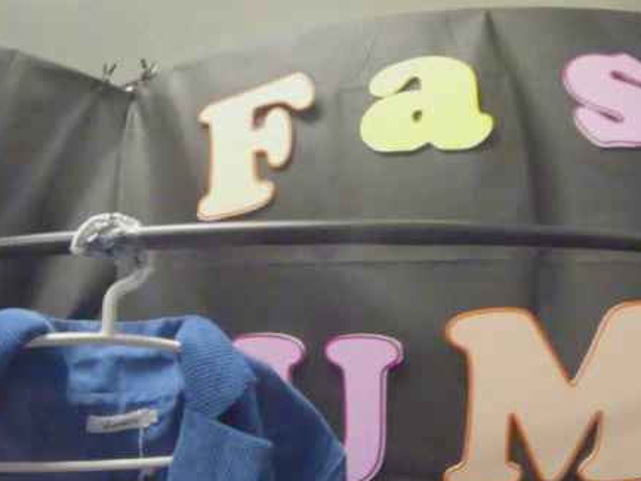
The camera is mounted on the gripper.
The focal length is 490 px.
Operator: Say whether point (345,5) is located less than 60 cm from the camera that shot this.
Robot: no
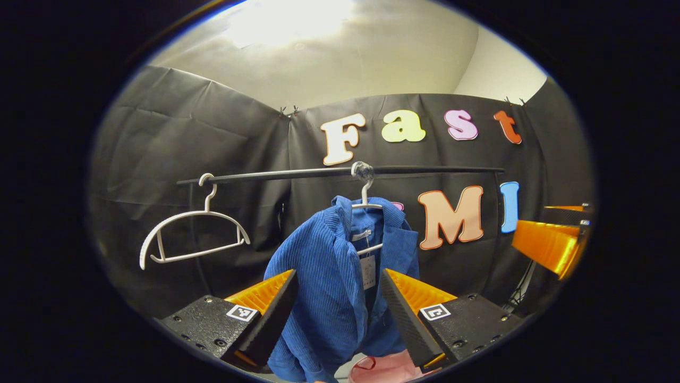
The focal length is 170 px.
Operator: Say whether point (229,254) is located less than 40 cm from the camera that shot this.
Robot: no
